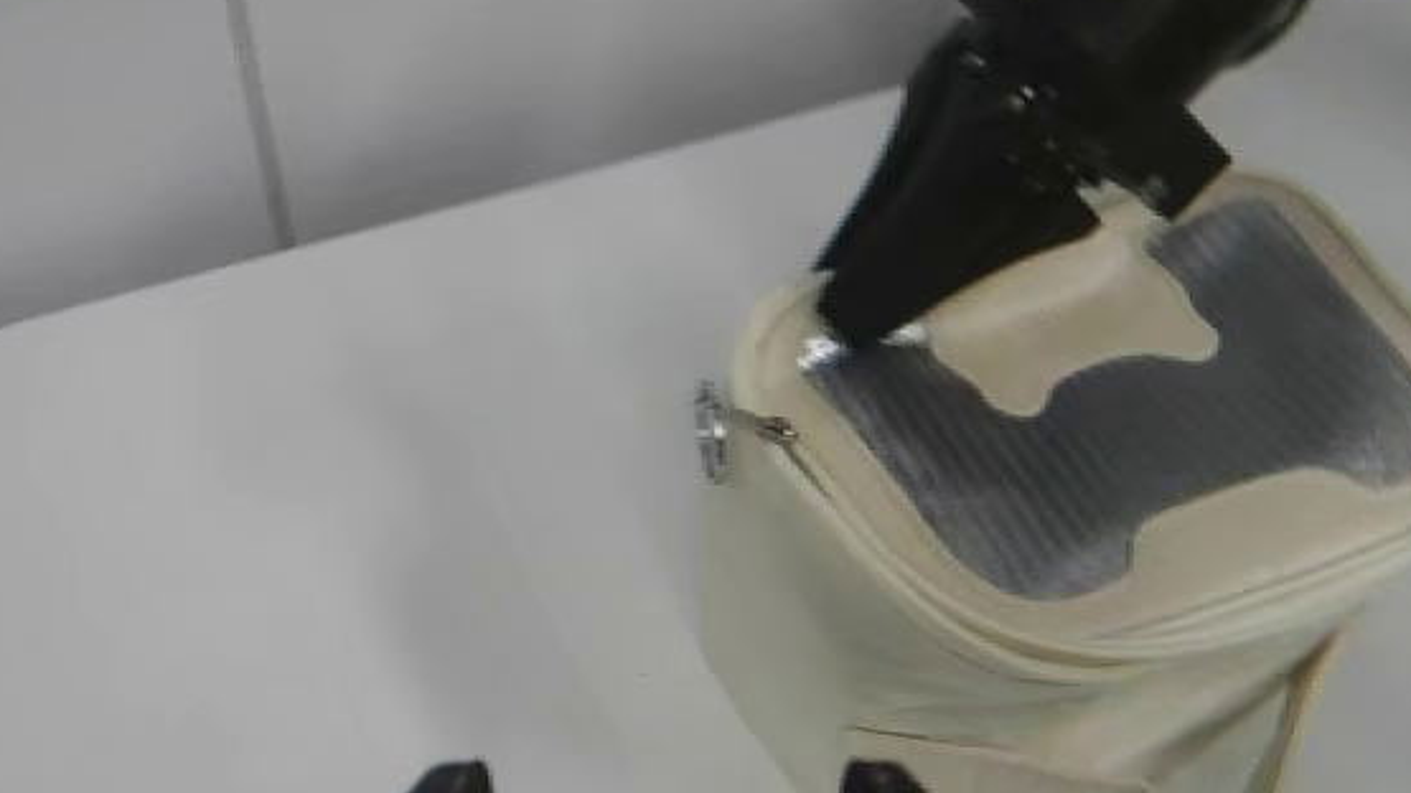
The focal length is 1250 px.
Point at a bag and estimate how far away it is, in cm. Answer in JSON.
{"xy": [1043, 550], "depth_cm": 29.8}
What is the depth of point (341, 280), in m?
0.578
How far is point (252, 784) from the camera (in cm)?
40.9
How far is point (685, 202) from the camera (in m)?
0.618
